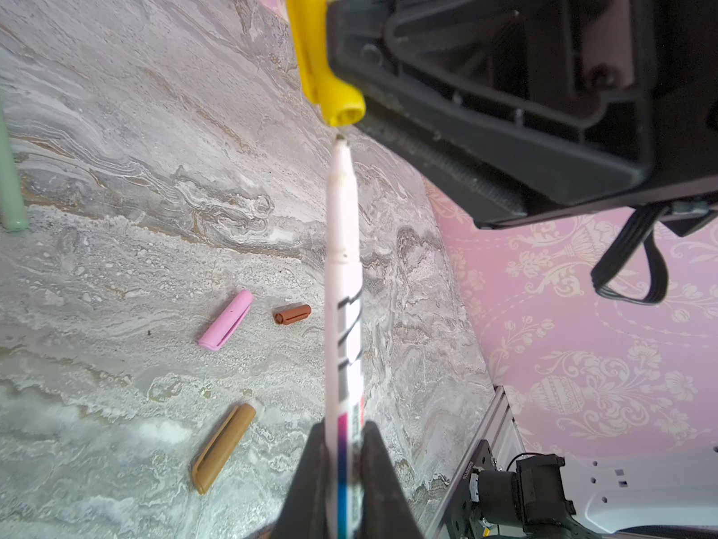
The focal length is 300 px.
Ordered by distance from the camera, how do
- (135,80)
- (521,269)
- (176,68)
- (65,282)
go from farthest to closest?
(521,269)
(176,68)
(135,80)
(65,282)

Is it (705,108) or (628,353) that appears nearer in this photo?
(705,108)

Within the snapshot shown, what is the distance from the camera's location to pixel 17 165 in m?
0.177

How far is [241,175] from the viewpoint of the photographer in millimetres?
314

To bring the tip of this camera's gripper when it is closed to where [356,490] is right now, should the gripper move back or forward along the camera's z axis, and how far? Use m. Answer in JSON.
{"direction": "back", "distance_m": 0.021}

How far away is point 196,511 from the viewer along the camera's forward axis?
7.87 inches

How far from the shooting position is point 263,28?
1.395ft

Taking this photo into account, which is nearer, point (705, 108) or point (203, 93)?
point (705, 108)

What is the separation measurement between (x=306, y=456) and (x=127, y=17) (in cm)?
37.4

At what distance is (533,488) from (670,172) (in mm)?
477

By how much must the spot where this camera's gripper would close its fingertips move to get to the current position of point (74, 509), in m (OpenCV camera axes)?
(-0.148, 0.070, 0.063)

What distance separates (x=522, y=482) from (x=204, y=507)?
41.9cm

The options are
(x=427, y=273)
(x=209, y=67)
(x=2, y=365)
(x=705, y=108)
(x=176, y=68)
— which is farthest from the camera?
(x=427, y=273)

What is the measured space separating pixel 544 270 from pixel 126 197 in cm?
74.9

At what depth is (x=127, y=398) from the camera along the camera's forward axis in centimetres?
18.8

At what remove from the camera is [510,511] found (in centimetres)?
42.7

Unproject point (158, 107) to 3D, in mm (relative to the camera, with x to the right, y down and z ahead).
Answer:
(-180, -136, 261)

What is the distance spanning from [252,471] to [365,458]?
0.683ft

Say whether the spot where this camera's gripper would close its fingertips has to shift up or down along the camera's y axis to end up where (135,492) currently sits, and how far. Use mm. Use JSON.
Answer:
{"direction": "down", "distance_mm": 76}

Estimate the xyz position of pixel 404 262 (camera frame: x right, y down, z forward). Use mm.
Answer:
(81, -12, 550)

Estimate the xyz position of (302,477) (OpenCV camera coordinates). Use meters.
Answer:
(-0.013, 0.045, 0.071)

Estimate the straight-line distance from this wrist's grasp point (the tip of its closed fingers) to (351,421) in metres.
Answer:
0.022

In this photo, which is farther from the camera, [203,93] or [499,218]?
[203,93]

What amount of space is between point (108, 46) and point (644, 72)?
0.350m

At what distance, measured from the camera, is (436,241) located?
70.5 cm

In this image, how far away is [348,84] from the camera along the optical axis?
7.2 centimetres

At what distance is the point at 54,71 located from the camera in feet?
0.676
